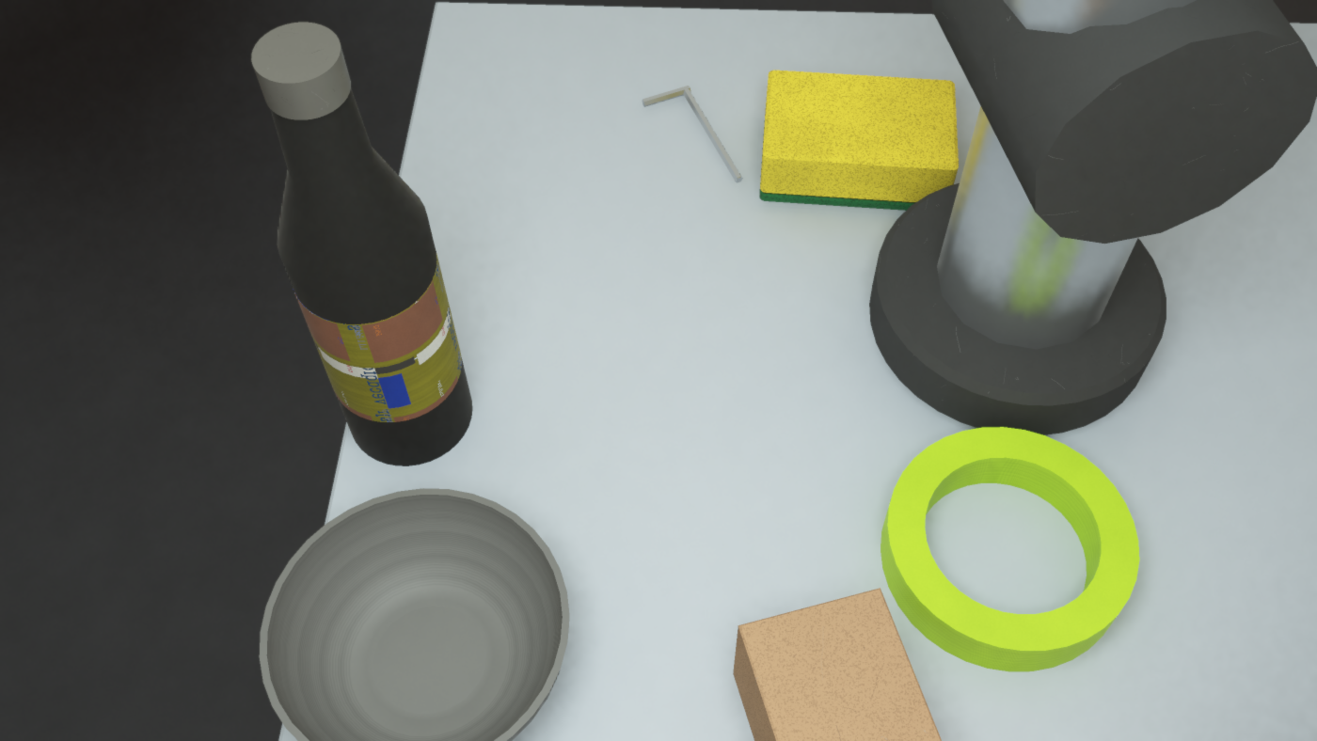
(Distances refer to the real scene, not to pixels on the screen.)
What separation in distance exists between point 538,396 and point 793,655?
199mm

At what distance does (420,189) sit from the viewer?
0.709m

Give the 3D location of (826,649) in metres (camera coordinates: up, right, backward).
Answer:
(-0.109, 0.065, -0.502)

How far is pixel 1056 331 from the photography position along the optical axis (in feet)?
1.950

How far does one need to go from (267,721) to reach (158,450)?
1.167ft

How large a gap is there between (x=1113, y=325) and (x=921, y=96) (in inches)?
6.64

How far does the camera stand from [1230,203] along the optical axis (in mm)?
698

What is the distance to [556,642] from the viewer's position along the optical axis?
1.740 feet

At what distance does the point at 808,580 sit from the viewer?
0.577 m

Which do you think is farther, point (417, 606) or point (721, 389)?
point (721, 389)

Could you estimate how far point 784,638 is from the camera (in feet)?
1.656

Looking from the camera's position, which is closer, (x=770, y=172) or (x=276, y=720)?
(x=770, y=172)

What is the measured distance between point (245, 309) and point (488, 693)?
3.655 ft

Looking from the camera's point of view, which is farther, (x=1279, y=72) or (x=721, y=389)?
(x=721, y=389)

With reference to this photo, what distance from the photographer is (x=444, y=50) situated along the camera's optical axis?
0.771 meters

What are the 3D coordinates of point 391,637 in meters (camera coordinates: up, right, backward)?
(-0.116, -0.116, -0.560)

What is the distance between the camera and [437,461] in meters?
0.613

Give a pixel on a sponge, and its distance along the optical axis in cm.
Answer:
(857, 139), 67.7 cm
